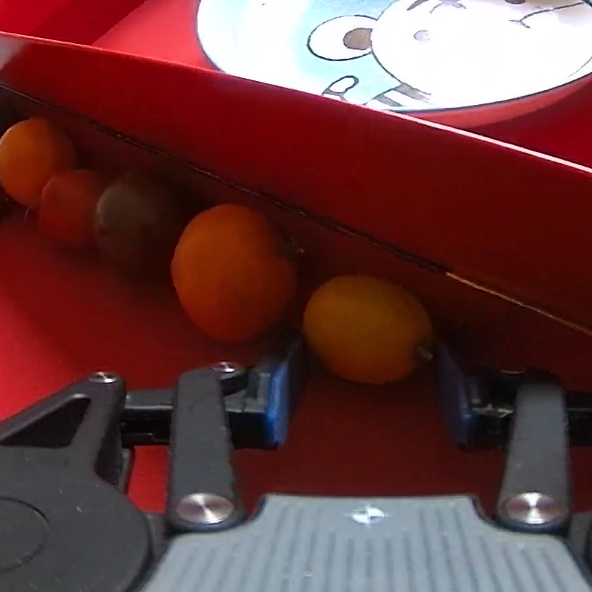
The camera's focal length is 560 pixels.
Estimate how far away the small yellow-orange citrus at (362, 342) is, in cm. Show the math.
Actual span ≈ 2.9 cm
Opposite edges: (351, 381), (382, 280)
Apparent span = √((382 − 351)² + (381 − 280)²) = 106 px
Depth = focal length × actual span / apparent span = 560 × 2.9 / 106 = 15.3 cm
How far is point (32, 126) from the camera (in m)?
0.200
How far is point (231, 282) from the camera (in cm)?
15.5
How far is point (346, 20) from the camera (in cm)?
27.0
